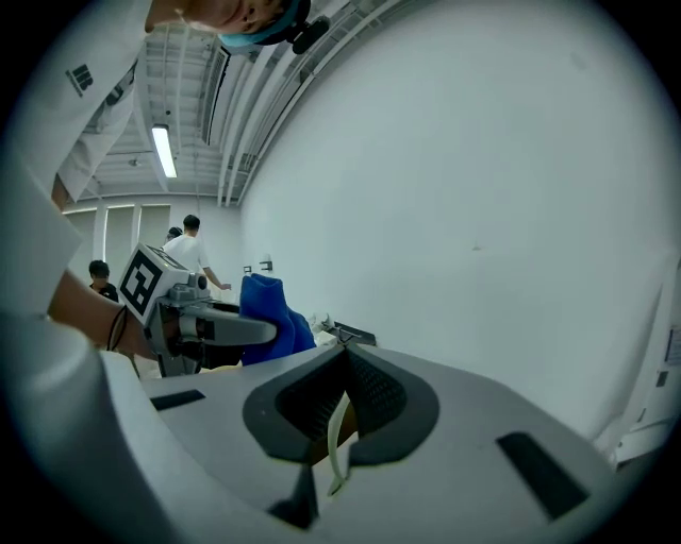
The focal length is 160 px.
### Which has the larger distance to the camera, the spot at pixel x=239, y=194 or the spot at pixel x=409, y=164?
spot at pixel x=239, y=194

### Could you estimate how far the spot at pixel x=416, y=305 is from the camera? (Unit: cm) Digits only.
53.2

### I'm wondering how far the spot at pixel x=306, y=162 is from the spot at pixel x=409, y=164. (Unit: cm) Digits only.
81.2

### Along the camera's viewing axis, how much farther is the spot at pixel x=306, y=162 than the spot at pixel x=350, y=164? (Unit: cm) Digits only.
30.1

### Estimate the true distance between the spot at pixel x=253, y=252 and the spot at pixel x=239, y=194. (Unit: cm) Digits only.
193.3

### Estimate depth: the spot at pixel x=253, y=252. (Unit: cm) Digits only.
227.1

